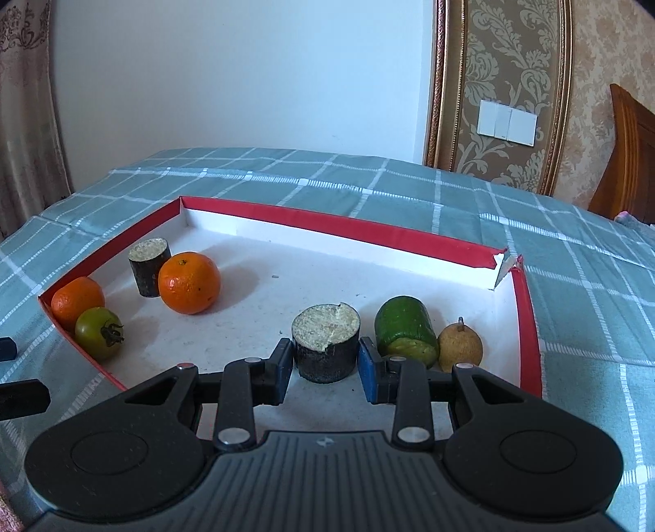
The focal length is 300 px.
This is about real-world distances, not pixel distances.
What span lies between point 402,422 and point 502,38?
2.701 ft

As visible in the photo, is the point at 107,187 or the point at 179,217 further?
the point at 107,187

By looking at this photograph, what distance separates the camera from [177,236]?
28.5 centimetres

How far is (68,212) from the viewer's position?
0.365 meters

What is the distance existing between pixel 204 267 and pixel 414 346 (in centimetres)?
13.6

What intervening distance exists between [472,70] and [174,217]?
0.692 m

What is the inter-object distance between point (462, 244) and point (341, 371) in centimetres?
13.7

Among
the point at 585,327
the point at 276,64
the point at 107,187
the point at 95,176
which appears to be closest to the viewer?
the point at 585,327

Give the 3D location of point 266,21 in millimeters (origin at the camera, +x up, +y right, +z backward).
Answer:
(639, -149, -574)

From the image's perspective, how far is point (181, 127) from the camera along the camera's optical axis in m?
0.754

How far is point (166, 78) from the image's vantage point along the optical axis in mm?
665

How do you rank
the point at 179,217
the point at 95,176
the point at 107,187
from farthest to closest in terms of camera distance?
the point at 95,176
the point at 107,187
the point at 179,217

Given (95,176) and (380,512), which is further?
(95,176)

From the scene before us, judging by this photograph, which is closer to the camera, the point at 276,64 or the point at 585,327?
the point at 585,327

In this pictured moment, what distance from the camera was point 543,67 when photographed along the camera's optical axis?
488mm

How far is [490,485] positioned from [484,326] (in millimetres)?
169

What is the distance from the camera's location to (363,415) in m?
0.143

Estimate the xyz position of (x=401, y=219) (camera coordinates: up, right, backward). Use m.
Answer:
(0.058, 0.084, -0.323)

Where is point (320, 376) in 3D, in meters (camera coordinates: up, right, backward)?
(-0.051, -0.002, -0.147)

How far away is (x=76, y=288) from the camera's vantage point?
162mm

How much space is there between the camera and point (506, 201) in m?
0.388

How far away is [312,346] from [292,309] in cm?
7.8

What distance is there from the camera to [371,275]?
0.764ft
